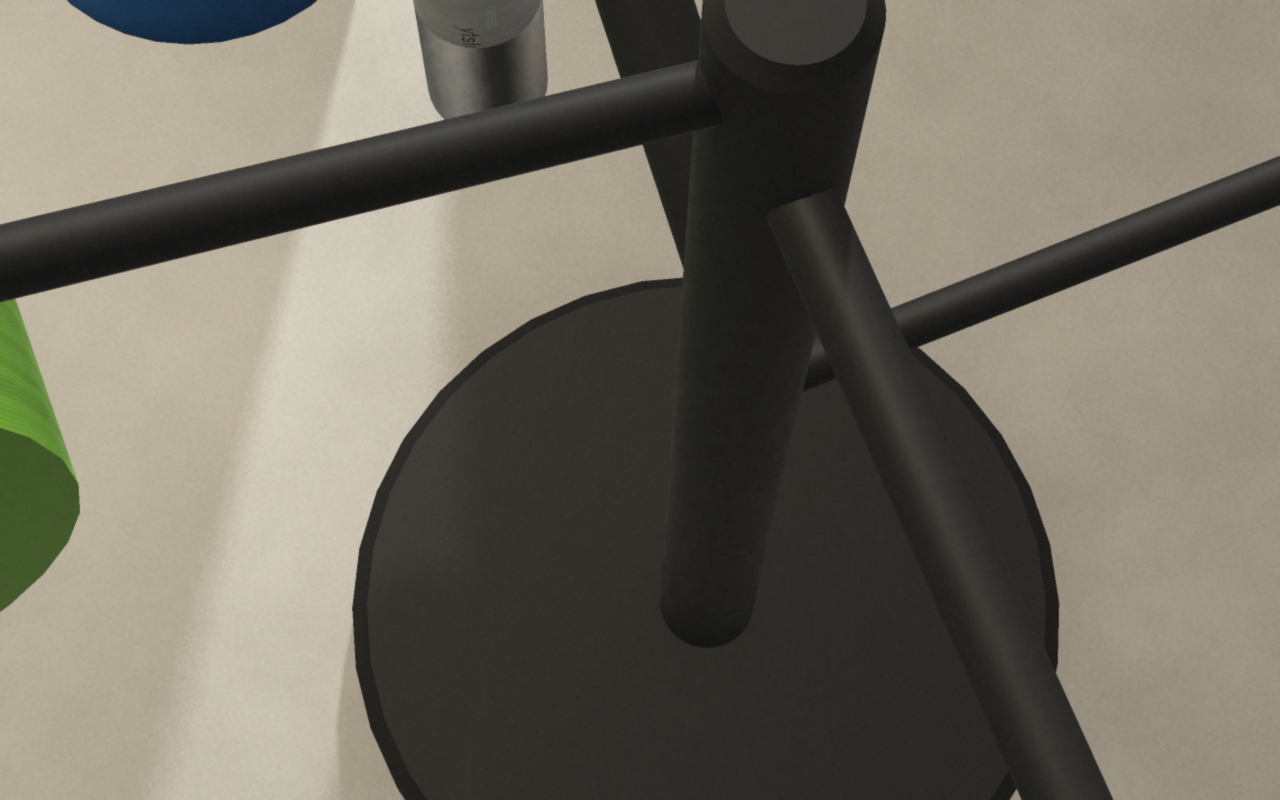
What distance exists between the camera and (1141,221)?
328 mm

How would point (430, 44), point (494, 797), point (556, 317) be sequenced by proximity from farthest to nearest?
point (556, 317), point (494, 797), point (430, 44)

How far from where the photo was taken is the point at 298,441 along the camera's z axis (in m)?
0.467

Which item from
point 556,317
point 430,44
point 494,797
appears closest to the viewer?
point 430,44

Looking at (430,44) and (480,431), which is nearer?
(430,44)

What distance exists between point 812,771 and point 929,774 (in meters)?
0.021

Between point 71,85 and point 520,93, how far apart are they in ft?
0.409

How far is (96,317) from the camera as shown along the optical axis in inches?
18.67

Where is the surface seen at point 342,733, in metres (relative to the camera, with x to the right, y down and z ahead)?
(-0.055, 0.062, 0.449)

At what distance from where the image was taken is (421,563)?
0.445 metres

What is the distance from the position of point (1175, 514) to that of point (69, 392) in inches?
8.41

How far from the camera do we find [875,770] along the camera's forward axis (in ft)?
1.422

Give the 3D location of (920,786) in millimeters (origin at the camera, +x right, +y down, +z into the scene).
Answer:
(50, 69, 432)

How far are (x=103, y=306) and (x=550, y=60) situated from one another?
4.01 inches

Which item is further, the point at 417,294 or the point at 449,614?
the point at 417,294

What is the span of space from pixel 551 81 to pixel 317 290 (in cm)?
6.4

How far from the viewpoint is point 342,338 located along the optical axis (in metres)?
0.473

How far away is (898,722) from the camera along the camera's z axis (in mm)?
436

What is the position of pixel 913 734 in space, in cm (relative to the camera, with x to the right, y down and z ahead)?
(4.9, 6.0, 43.5)

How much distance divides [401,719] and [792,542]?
0.078 m

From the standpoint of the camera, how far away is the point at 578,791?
1.416ft

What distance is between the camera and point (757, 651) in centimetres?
44.0

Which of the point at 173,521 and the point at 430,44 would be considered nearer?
the point at 430,44
